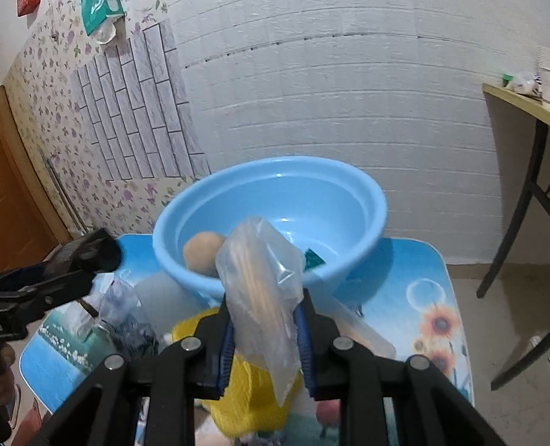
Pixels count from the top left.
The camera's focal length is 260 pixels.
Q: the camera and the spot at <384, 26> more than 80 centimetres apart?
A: No
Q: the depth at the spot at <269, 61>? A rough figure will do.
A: 60 centimetres
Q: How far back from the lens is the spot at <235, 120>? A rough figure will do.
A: 74 centimetres
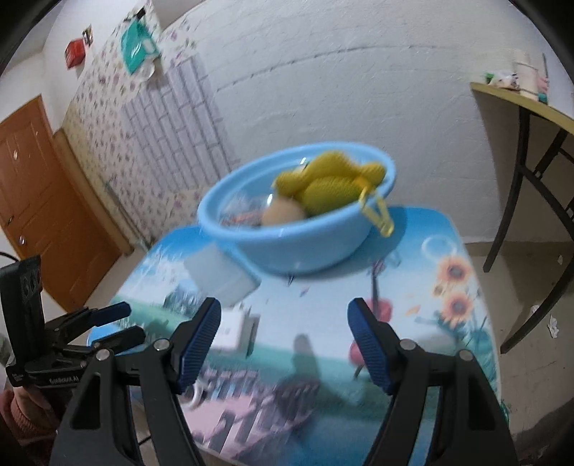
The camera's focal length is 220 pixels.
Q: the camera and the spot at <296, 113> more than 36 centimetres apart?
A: Yes
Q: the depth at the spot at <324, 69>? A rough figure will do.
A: 51 centimetres
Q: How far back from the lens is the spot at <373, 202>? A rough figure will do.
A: 17 centimetres
